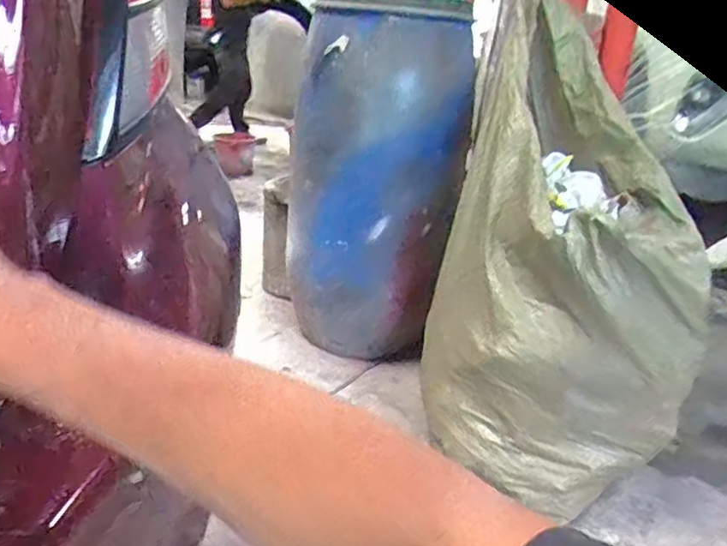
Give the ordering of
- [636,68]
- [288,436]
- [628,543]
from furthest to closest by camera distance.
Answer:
[636,68]
[628,543]
[288,436]

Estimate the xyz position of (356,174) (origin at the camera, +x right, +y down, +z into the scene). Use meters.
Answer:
(-0.017, -0.230, 1.456)

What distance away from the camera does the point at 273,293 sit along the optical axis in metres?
1.992

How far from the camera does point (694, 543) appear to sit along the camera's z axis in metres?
1.384

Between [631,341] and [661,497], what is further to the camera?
[661,497]

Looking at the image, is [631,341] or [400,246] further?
[400,246]

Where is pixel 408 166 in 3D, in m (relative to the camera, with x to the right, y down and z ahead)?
(0.104, -0.244, 1.436)

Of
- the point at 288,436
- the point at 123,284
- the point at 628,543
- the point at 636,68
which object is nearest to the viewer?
the point at 288,436

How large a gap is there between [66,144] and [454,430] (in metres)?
0.980

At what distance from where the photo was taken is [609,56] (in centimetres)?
127.5

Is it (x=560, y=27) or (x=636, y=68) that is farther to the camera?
(x=636, y=68)

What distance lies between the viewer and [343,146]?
4.726 feet

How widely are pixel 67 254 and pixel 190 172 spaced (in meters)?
0.302

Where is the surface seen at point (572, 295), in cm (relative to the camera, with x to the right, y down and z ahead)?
(38.9, 4.2, 116.7)

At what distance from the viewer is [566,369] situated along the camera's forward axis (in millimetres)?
1224

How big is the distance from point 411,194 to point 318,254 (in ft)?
0.960

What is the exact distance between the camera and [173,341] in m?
0.291

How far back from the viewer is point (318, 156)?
1466 millimetres

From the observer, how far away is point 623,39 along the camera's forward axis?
1277 mm

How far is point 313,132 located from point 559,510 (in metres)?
0.979

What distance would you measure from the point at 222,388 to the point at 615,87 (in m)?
1.194

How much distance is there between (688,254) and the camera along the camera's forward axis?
126.5 centimetres

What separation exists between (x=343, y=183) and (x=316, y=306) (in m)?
0.371
